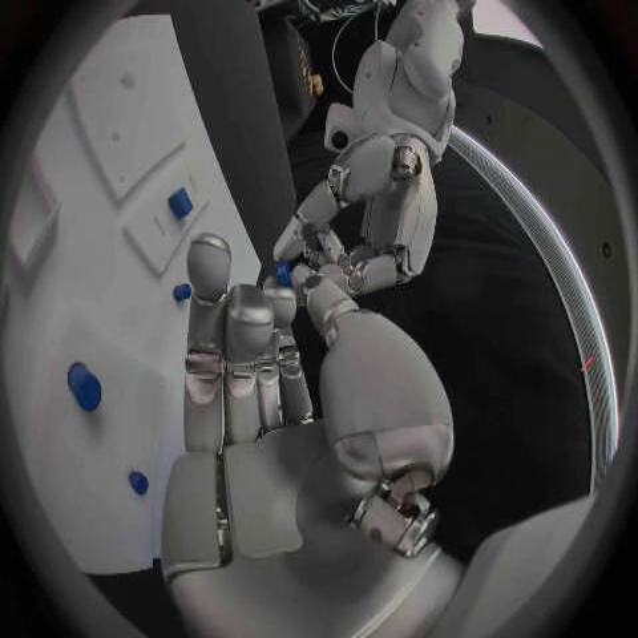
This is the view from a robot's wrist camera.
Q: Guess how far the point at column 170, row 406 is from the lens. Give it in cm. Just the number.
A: 14.0
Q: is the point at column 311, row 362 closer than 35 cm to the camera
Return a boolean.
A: False
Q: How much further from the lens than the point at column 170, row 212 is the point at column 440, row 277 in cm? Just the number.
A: 59.5
